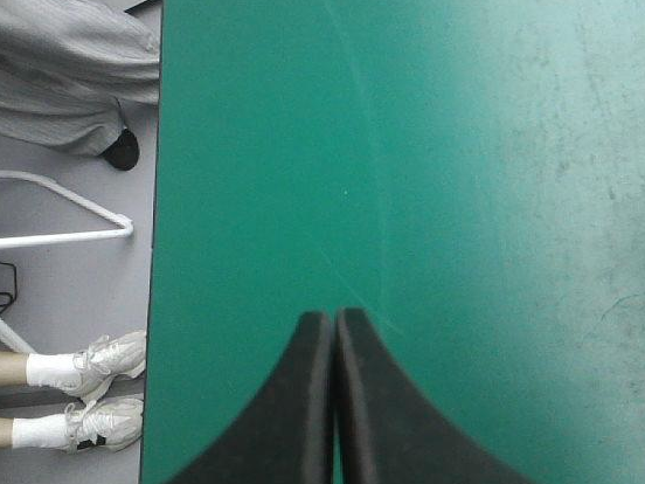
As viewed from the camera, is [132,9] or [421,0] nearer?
[421,0]

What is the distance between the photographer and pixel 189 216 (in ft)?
1.53

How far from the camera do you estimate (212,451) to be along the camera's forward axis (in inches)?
2.87

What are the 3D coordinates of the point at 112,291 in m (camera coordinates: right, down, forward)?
(-0.549, 0.129, 1.537)

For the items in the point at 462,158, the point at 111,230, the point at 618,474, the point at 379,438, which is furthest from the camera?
the point at 111,230

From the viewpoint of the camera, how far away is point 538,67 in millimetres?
391

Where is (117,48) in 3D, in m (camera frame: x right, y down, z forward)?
(-0.494, -0.467, 1.375)

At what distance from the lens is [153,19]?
1720 mm

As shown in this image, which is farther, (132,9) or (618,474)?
(132,9)

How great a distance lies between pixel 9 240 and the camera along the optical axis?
1.24 meters

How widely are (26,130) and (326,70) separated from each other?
1368mm

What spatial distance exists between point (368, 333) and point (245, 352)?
0.33 m

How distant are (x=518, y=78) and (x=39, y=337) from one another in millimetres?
1539

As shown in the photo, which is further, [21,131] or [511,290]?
[21,131]

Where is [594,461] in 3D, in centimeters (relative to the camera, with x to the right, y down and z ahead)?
(14.9, 12.0, 32.9)

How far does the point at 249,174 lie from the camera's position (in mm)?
456

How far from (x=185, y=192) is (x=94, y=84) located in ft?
3.83

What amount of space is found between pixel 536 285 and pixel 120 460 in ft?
4.15

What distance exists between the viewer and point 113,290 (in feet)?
5.04

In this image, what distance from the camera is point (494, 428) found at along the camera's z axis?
351 mm

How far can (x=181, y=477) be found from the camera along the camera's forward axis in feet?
0.22

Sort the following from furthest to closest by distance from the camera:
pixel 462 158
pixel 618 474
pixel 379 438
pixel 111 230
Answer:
pixel 111 230, pixel 462 158, pixel 618 474, pixel 379 438

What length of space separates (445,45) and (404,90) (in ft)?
0.15
